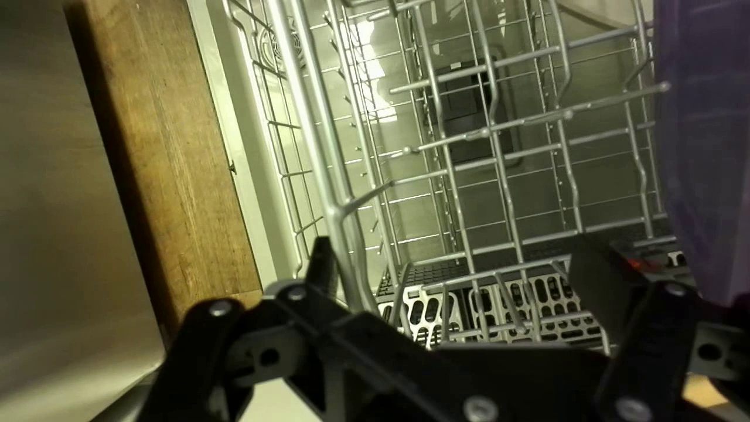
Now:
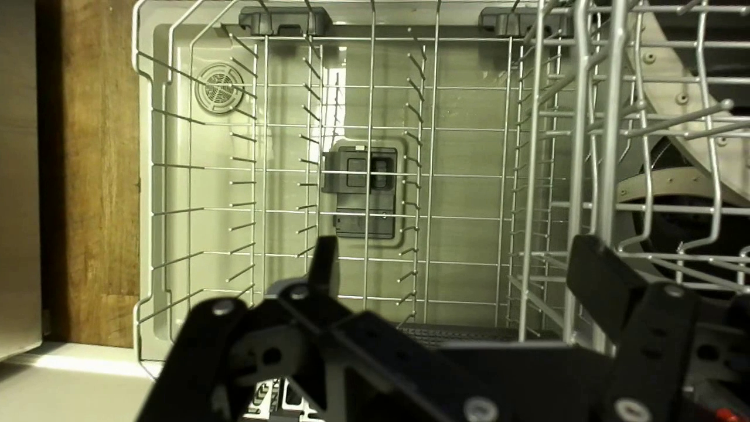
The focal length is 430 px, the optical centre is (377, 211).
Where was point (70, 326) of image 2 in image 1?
hidden
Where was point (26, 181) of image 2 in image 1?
[109, 201]
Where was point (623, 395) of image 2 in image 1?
on the gripper
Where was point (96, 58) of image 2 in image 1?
[137, 61]
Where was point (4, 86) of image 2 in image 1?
[63, 107]
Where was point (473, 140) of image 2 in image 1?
[585, 18]
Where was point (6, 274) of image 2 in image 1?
[118, 296]
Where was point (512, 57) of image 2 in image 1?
out of view
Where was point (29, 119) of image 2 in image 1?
[94, 138]
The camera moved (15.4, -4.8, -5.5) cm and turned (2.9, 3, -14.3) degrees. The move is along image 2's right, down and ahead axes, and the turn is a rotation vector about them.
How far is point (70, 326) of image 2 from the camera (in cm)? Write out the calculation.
Same point in image 1: hidden, so can't triangulate
Estimated depth ≈ 95.2 cm
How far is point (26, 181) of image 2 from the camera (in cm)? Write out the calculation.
Same point in image 1: (109, 201)
Lens distortion: small
Corrected for the turn = (109, 201) rotated by (-2.9, -3, 14.3) degrees = (87, 152)
Shift in x = 87 - 26 = 61 px
Pixels from centre = 87 - 377 = -290 px
Depth = (focal length · move right - pixels from centre · move ahead) / shift = (430 · 15.4 - (-290) · (-5.5)) / 61 = (6622 - 1595) / 61 = 5027 / 61 = 82.4 cm
